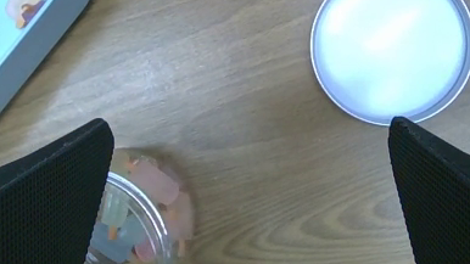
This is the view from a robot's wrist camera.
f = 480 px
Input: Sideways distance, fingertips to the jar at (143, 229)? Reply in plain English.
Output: I'd say 6.0 centimetres left.
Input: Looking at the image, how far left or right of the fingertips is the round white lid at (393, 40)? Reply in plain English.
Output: Something like 7.6 centimetres right.
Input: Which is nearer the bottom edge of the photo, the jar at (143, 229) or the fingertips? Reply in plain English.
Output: The jar at (143, 229) is closer to the bottom edge than the fingertips.
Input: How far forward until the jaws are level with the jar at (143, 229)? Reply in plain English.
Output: Roughly 1.8 centimetres.
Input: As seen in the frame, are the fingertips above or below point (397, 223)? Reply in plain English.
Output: In the frame, the fingertips are above point (397, 223).
